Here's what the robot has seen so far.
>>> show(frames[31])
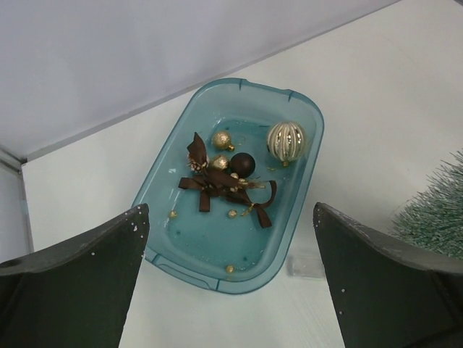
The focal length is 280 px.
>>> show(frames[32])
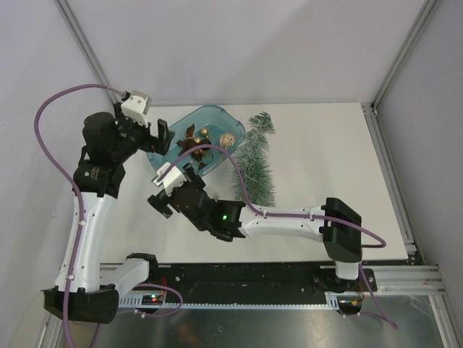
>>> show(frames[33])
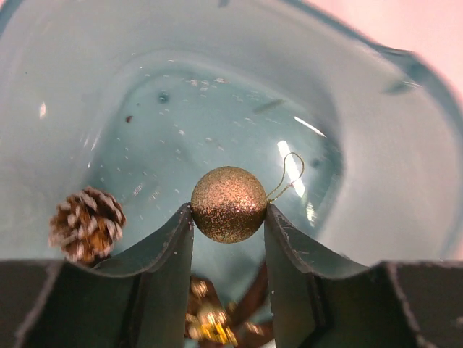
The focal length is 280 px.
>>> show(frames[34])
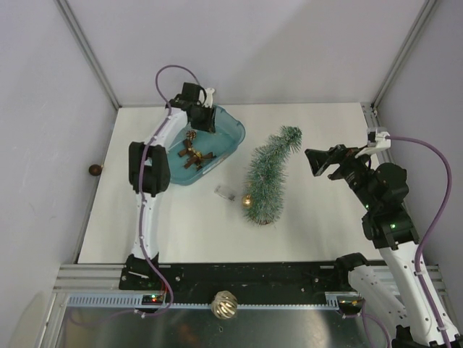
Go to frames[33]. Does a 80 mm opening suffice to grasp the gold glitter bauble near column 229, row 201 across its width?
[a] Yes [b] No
[a]
